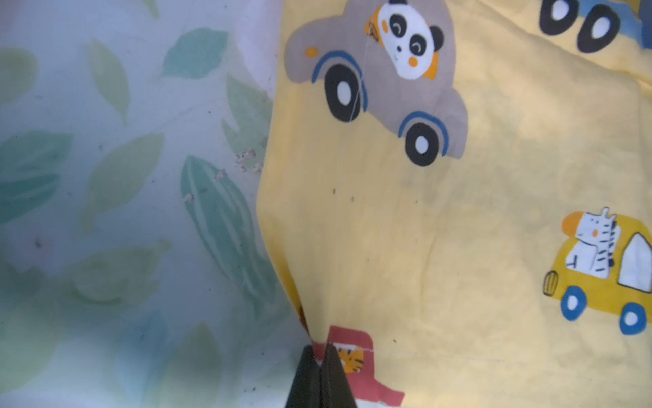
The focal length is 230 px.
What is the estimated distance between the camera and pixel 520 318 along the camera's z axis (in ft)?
0.41

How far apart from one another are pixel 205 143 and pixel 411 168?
0.09 metres

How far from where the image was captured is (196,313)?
9.7 centimetres

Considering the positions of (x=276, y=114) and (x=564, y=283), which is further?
(x=564, y=283)

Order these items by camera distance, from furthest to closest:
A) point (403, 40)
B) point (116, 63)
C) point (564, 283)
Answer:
point (564, 283), point (403, 40), point (116, 63)

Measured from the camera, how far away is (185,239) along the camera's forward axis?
0.309 ft

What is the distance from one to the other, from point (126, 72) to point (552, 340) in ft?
0.78

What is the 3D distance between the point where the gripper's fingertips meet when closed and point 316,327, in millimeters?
7

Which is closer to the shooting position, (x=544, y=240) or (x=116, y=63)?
(x=116, y=63)

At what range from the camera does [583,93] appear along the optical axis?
0.12 m

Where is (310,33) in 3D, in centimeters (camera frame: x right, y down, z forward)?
(-0.4, -7.2, 9.6)

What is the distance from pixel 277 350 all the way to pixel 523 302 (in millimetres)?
132

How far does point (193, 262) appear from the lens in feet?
0.31

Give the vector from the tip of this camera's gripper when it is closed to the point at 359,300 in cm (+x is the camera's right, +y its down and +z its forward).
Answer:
(1.8, -1.5, 0.9)

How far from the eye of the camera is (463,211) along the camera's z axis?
0.12 metres

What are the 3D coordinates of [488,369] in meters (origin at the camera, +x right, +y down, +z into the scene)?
(0.091, 0.076, 0.121)

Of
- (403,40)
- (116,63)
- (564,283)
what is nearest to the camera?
(116,63)

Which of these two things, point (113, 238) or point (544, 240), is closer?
point (113, 238)

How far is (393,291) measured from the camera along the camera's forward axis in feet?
0.35

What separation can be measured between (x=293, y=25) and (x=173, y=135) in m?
0.07

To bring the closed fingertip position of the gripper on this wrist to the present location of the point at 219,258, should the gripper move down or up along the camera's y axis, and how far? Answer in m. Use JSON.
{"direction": "up", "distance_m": 0.034}

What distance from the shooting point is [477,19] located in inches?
4.39

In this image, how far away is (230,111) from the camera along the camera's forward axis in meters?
0.09

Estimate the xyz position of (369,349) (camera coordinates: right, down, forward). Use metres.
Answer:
(0.023, 0.057, 0.106)

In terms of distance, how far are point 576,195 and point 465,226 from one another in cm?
7.0

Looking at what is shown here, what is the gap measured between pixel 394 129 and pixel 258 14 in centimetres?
7.3

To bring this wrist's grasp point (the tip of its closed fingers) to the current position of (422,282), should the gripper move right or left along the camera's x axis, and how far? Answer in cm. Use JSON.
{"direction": "right", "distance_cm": 5.0}
